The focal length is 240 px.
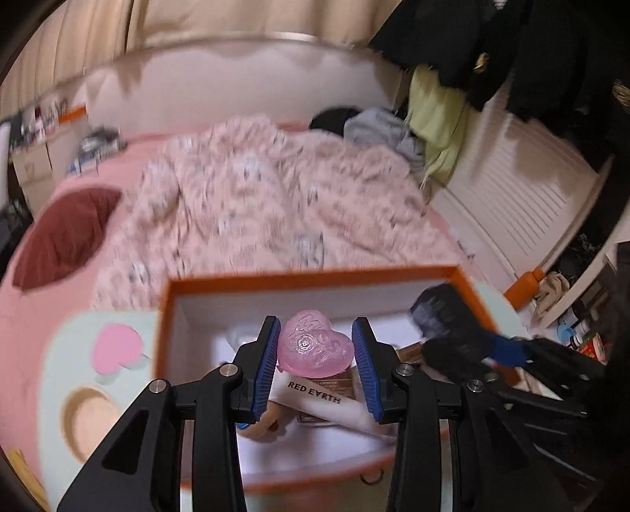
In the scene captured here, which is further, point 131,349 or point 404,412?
point 131,349

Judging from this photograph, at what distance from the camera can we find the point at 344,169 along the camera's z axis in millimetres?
838

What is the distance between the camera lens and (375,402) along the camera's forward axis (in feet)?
0.229

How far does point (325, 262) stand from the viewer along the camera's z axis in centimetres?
51.4

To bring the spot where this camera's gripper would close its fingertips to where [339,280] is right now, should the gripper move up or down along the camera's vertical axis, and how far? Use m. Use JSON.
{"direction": "up", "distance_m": 0.023}

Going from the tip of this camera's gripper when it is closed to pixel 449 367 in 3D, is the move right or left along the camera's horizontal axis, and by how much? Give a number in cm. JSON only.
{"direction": "right", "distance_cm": 7.4}

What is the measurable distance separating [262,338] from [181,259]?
516 millimetres

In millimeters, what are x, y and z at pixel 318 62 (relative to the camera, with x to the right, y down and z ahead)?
(23, -1049, 946)

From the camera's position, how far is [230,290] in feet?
0.499

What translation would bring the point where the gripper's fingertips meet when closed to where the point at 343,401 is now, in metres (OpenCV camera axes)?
(0.019, 0.054, 0.004)

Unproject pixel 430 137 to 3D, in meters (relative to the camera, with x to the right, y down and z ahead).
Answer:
(0.476, -0.513, 0.811)

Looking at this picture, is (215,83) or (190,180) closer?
(190,180)

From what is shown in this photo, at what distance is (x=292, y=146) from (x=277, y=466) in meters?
0.978

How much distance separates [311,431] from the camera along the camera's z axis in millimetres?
144

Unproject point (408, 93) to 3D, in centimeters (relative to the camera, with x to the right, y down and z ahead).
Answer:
(53.5, -96.2, 105.3)

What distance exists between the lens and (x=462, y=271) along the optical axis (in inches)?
7.76

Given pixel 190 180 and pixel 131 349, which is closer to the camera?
pixel 131 349

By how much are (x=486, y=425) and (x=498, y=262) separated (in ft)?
2.857

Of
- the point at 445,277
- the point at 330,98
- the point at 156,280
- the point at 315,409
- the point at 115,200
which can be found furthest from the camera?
the point at 330,98

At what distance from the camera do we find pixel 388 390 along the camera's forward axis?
0.231ft

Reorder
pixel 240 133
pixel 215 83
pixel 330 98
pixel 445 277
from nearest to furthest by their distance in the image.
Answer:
pixel 445 277 < pixel 240 133 < pixel 215 83 < pixel 330 98

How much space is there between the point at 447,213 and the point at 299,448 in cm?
103.5

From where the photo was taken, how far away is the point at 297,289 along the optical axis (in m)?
0.166

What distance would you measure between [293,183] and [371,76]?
95.8 cm

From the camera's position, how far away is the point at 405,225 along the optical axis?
0.663m

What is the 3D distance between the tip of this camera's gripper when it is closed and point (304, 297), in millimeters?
44

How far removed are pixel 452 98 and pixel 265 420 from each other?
107.7cm
